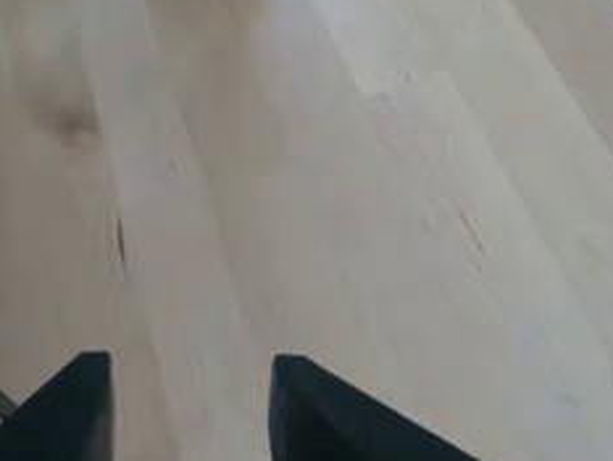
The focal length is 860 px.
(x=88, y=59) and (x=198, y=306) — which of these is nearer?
(x=198, y=306)

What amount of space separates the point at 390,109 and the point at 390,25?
60 millimetres

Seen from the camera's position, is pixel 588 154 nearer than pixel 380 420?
No

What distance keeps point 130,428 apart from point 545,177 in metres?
0.231

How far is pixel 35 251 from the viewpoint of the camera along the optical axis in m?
0.445

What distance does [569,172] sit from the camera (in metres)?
0.441

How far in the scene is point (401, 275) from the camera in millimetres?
420

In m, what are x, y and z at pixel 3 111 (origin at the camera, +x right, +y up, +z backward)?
(-0.185, 0.073, -0.499)

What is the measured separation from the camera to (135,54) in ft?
1.677

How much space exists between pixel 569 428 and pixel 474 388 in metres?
0.039

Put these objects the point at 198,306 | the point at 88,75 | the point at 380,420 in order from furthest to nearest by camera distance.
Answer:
1. the point at 88,75
2. the point at 198,306
3. the point at 380,420

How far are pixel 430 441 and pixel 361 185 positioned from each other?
0.367 m

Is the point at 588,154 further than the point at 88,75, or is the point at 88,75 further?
the point at 88,75

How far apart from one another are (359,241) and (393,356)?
0.204ft

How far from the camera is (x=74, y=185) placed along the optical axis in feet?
1.528

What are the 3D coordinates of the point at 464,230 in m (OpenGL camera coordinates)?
(0.072, 0.000, -0.429)

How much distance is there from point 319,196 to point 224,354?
3.81 inches

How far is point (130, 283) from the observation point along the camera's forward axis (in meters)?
0.431

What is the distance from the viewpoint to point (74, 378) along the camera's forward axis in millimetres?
92

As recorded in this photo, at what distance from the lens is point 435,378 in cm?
39.3

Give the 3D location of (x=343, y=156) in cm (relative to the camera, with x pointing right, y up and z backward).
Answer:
(1.7, 3.8, -45.8)

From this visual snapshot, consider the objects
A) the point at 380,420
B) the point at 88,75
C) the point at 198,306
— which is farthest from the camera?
the point at 88,75

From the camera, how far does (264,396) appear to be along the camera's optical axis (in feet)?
1.292
